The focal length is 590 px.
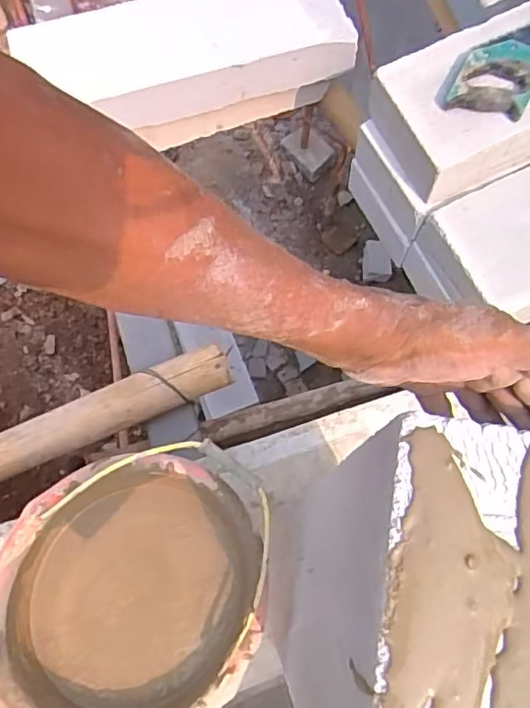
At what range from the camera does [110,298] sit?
0.243m

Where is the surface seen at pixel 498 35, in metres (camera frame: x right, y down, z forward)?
(0.336, -0.458, 0.838)

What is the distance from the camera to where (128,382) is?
0.969m

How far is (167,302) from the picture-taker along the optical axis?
0.815 feet

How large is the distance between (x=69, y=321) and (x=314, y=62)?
1703mm

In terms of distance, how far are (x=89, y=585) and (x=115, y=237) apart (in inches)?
22.21

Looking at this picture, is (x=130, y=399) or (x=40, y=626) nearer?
(x=40, y=626)

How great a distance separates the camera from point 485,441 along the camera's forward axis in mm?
293

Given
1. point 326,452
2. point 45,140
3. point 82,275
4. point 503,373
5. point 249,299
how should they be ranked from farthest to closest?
point 326,452, point 503,373, point 249,299, point 82,275, point 45,140

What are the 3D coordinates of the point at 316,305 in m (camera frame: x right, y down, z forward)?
(0.024, -0.023, 0.273)

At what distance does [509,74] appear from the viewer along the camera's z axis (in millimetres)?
809

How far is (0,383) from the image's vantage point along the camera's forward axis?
234.9cm

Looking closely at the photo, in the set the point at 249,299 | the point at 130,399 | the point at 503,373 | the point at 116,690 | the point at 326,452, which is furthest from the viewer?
the point at 130,399

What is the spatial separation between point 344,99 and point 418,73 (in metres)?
0.415

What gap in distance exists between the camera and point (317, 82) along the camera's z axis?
42.49 inches

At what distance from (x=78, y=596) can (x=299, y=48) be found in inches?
34.61

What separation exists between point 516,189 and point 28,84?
32.72 inches

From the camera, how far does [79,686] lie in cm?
62.6

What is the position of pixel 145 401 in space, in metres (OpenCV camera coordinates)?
(-0.192, 0.077, 0.959)

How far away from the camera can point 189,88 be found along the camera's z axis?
3.313 ft

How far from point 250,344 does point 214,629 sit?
1.900m

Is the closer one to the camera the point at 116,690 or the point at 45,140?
the point at 45,140

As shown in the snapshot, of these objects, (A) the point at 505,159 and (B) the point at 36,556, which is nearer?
(B) the point at 36,556
